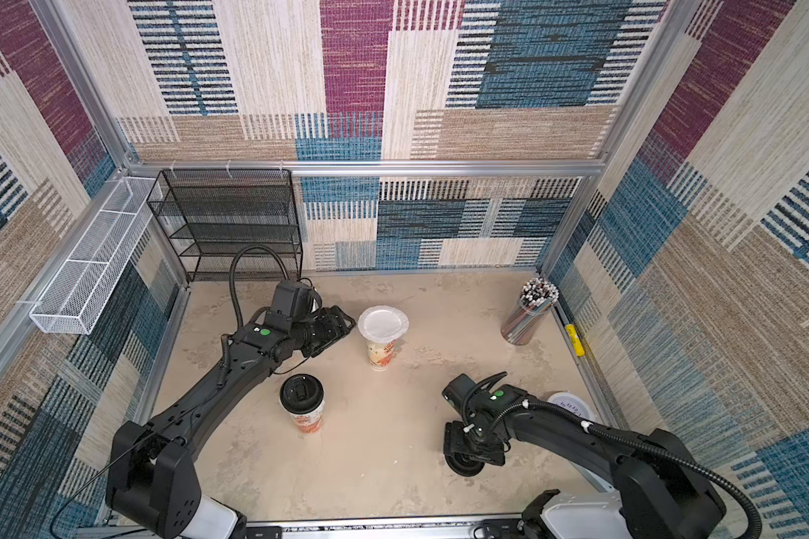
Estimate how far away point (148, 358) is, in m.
1.070
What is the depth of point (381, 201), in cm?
107.5
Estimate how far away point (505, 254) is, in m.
1.238
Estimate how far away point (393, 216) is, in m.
1.113
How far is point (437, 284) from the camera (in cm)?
120.2
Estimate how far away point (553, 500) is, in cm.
65.7
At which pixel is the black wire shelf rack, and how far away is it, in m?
(213, 216), 1.103 m
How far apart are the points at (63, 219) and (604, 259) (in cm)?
126.4
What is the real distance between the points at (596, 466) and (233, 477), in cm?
70.3
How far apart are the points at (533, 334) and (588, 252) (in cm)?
27.9
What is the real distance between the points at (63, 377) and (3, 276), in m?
0.229
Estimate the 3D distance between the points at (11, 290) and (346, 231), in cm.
78.6
